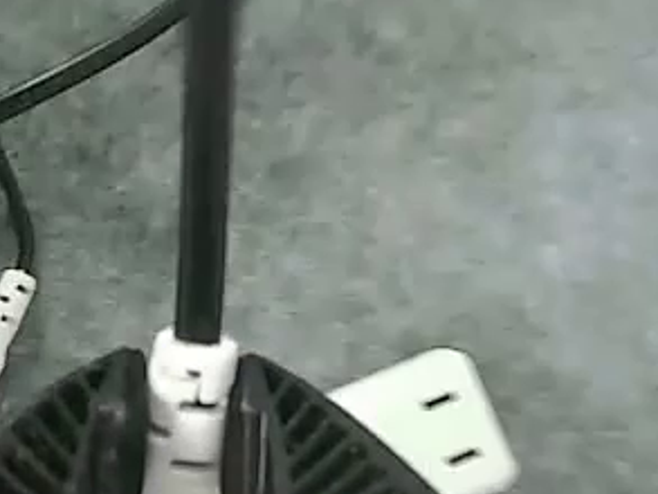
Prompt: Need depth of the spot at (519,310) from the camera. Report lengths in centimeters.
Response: 24.4 cm.

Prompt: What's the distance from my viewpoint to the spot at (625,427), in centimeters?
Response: 24.5 cm.

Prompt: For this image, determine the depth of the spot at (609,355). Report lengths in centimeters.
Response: 24.5 cm.

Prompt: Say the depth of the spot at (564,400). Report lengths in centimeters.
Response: 24.3 cm.

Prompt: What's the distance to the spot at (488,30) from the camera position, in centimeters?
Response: 24.6 cm.

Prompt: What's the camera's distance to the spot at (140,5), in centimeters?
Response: 24.4 cm.

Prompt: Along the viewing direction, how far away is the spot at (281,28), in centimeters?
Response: 24.2 cm.

